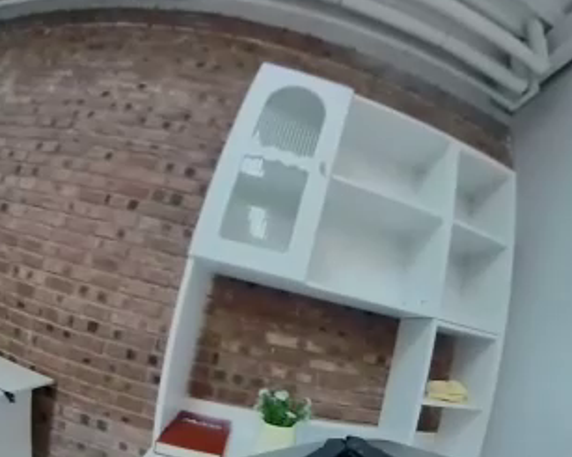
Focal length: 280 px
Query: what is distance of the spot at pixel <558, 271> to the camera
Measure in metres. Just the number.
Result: 0.810
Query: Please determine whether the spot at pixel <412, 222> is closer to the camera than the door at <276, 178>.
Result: nope
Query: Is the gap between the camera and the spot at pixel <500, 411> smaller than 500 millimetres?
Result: nope
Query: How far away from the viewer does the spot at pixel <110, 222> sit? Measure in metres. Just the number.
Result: 1.027
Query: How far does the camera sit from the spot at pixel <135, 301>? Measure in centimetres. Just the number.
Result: 95.1
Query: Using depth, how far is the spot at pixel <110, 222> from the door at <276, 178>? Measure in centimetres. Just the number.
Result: 68.4
